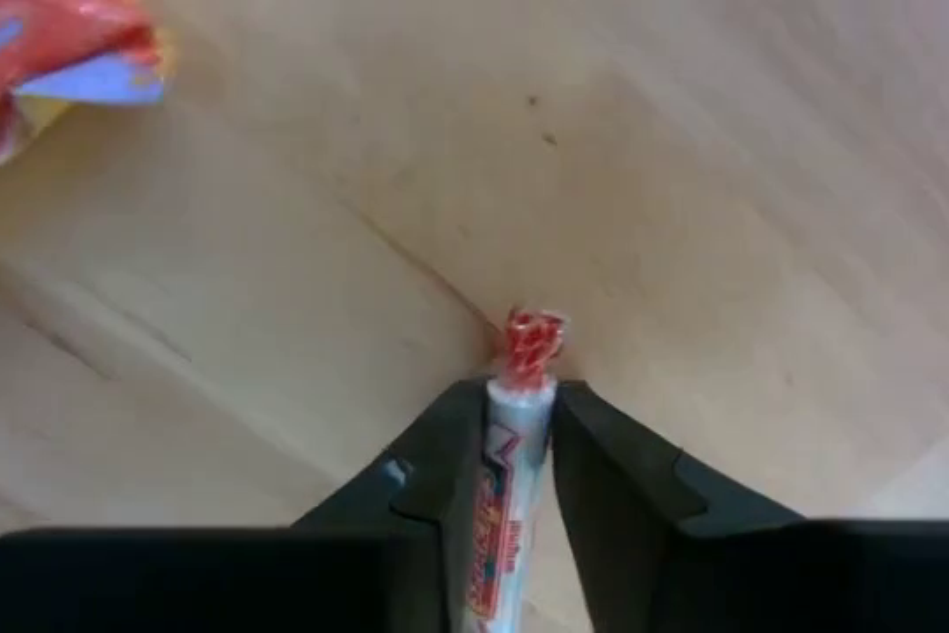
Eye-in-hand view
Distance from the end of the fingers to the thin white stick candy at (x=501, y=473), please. That's about 0.019 metres.
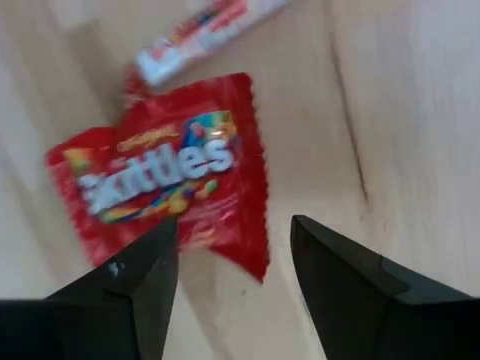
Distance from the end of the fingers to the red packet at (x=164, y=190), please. That's about 0.031 metres.
